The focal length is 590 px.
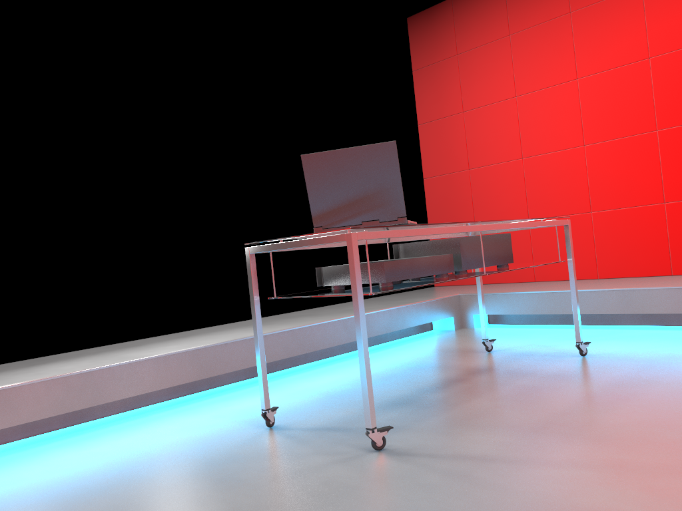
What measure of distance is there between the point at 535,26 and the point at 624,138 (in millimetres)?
1149

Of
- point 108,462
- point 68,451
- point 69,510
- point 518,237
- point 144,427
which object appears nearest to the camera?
point 69,510

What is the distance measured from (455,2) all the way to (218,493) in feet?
15.3

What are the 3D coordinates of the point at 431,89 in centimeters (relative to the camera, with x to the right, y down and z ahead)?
(82, -150, 532)

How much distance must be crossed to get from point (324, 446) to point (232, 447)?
33 cm

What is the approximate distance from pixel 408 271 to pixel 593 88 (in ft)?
9.63

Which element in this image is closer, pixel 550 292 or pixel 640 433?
pixel 640 433

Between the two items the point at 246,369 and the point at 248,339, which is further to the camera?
the point at 246,369

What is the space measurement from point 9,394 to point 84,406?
0.94 ft

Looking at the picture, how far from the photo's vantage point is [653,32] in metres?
4.02

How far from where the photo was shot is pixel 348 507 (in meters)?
1.42

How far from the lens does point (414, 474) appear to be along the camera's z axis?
159 centimetres

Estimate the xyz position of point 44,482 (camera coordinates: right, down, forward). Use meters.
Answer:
(-0.92, 0.71, 1.83)

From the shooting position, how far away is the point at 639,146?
163 inches

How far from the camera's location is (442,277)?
2401 mm

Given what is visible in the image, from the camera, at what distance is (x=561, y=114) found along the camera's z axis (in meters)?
4.50

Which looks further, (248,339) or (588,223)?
(588,223)

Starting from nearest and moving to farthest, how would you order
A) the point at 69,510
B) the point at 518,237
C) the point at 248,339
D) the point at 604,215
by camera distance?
the point at 69,510 → the point at 248,339 → the point at 604,215 → the point at 518,237

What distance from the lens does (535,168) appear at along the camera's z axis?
4.68 m

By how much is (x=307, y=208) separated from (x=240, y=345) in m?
1.68

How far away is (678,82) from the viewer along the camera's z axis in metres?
3.93

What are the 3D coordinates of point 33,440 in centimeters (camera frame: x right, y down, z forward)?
(-123, 74, 237)

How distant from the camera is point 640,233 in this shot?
4.17 meters
